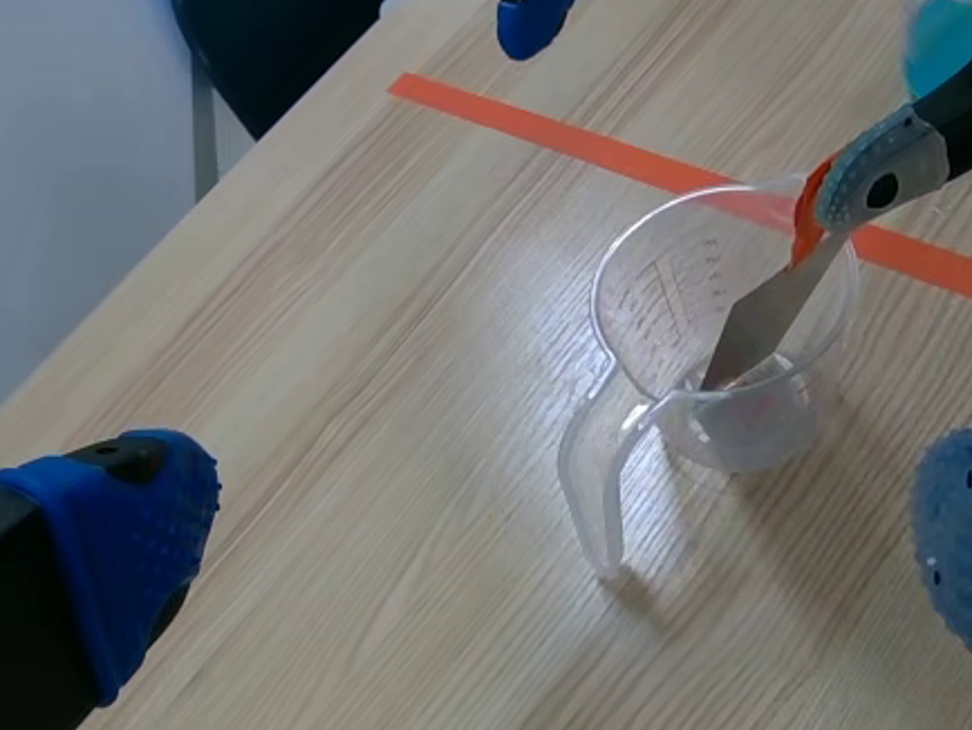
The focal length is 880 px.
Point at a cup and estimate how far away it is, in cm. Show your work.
Pixel: (670, 281)
Opposite edges: (614, 242), (763, 469)
Apparent size = sqrt((763 - 614)**2 + (469 - 242)**2) = 272 px
Physical size ~ 11.2 cm
Distance from the camera = focal length * physical size / apparent size = 880 * 11.2 / 272 = 36.2 cm
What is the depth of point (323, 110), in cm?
58.8
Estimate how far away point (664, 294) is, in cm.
36.5
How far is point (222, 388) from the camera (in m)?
0.489
